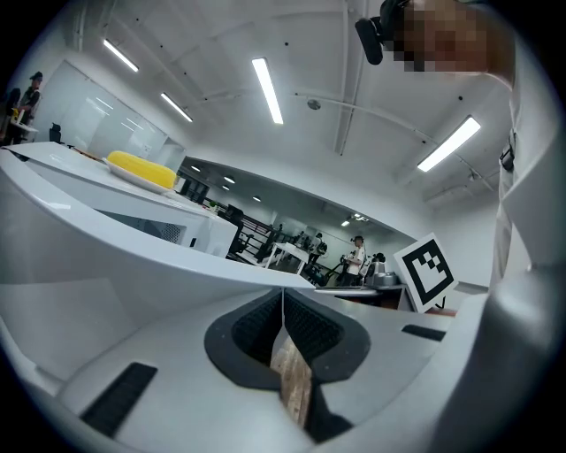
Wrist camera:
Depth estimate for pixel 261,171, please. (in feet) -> 11.1
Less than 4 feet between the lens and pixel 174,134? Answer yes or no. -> No.
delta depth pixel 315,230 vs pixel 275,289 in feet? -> 14.4
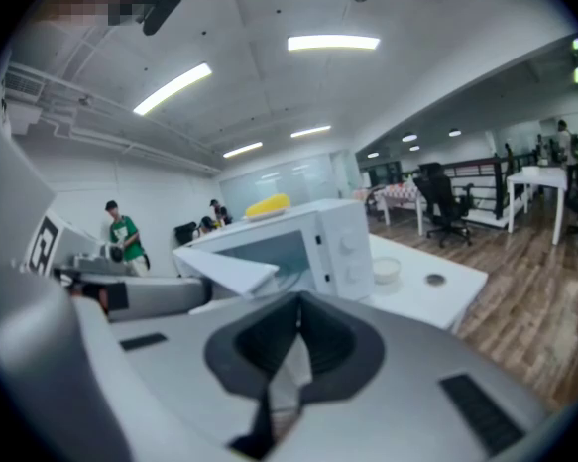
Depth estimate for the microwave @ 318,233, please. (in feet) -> 1.1
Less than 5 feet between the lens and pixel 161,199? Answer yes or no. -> No.
